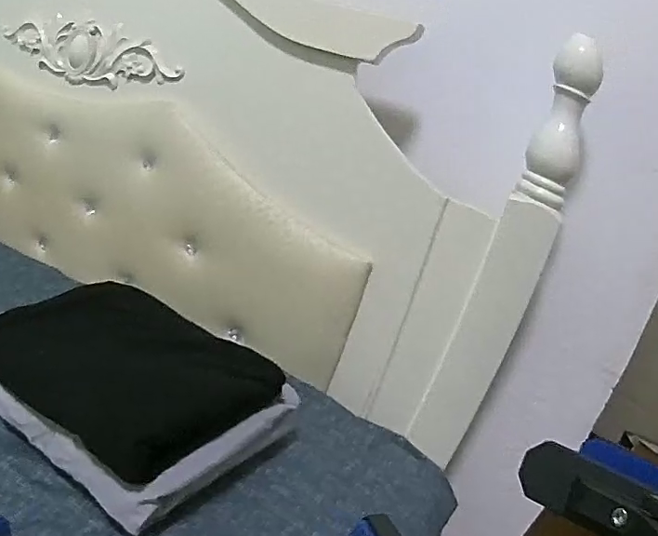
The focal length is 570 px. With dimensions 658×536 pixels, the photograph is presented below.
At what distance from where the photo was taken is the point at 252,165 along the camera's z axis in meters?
0.776

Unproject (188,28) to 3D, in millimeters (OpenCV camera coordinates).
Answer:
(-179, -346, 754)

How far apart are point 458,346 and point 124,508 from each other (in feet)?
1.482

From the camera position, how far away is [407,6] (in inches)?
29.48

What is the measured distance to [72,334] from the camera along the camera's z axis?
585 mm

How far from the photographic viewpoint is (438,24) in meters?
0.743

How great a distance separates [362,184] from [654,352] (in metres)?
1.429

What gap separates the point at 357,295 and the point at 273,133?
0.789 ft

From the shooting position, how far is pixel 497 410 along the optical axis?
0.819 meters

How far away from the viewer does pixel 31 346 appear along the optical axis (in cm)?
56.0

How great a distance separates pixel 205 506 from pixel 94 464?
138 millimetres

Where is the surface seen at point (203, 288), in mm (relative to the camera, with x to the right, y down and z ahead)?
(-182, 29, 827)

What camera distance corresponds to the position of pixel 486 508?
2.791 ft

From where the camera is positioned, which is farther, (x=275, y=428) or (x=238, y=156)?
(x=238, y=156)

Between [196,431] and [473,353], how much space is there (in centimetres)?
37.4

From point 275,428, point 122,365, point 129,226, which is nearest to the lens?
point 122,365

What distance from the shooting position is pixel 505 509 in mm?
840

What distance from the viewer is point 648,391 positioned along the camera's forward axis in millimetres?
1677

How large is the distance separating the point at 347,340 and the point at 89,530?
430 mm

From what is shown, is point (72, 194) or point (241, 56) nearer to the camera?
point (241, 56)

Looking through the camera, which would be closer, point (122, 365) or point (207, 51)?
point (122, 365)

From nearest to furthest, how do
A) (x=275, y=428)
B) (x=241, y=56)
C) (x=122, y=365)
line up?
1. (x=122, y=365)
2. (x=275, y=428)
3. (x=241, y=56)

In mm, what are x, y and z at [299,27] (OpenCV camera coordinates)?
(-22, -309, 697)
